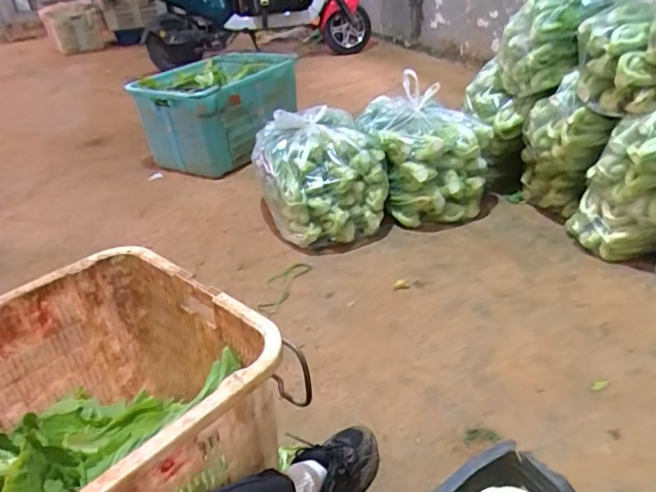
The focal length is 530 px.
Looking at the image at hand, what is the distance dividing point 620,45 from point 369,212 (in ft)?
2.49

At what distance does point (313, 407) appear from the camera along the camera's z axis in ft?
3.62

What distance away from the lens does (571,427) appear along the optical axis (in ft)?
3.21

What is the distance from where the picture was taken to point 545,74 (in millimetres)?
1499

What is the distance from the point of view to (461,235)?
1.59 metres

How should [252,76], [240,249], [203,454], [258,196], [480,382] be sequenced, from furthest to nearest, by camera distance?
[252,76]
[258,196]
[240,249]
[480,382]
[203,454]

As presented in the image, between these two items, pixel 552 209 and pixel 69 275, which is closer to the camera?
pixel 69 275

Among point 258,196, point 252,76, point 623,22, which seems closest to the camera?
point 623,22

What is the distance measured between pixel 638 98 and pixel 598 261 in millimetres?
431

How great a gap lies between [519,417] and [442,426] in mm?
148

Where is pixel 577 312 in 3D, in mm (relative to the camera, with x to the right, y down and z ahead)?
(590, 157, 1245)

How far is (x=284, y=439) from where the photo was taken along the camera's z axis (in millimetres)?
1033

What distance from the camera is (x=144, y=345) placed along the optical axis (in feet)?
3.44

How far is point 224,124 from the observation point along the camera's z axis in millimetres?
2034

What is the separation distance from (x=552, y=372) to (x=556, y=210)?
28.91 inches

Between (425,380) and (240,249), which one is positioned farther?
(240,249)

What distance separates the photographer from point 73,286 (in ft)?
3.04

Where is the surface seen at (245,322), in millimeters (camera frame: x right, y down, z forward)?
(-120, 111, 768)

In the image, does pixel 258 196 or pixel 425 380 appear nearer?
pixel 425 380

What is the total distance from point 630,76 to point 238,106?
137.2cm

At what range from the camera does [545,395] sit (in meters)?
1.04

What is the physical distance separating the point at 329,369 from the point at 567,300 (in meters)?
0.61

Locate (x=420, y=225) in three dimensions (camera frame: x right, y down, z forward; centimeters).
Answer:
(28.7, -6.3, 164.2)
